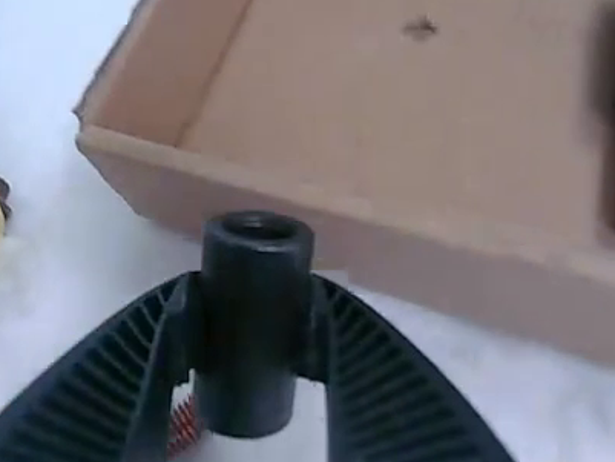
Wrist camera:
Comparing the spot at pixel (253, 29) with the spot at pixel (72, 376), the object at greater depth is the spot at pixel (253, 29).
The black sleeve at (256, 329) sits 116 mm from the camera.
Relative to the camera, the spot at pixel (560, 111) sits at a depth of 189 mm.
